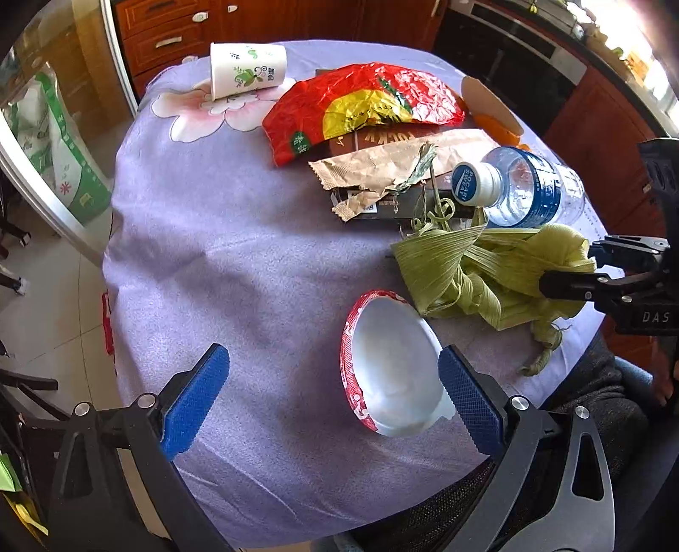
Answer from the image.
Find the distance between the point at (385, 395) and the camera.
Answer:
116 mm.
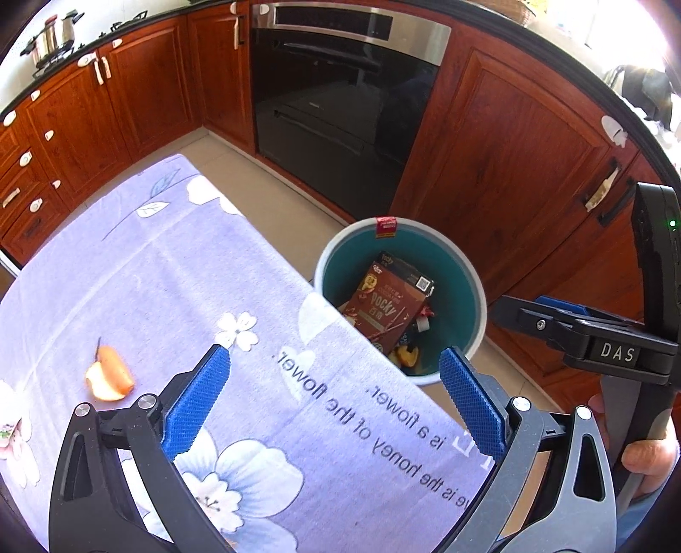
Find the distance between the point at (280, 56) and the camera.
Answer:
522 mm.
